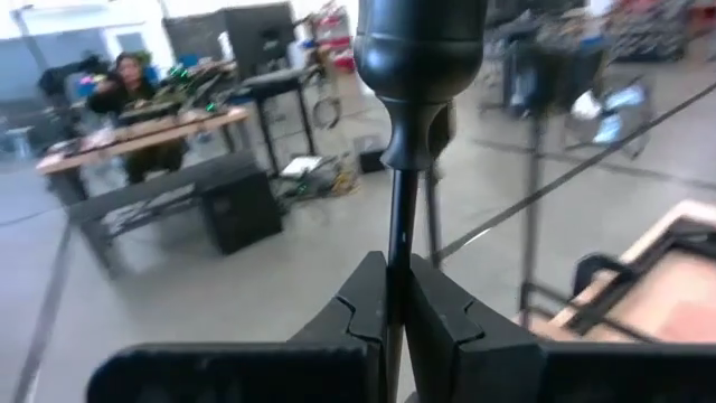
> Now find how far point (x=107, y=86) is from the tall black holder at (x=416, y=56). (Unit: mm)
3303 millimeters
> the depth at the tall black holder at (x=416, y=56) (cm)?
7.7 centimeters
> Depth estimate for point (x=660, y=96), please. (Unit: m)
3.655 meters
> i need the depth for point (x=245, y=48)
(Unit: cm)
275.0 centimeters
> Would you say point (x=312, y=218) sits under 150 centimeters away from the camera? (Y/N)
N
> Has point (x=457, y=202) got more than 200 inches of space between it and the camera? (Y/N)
N
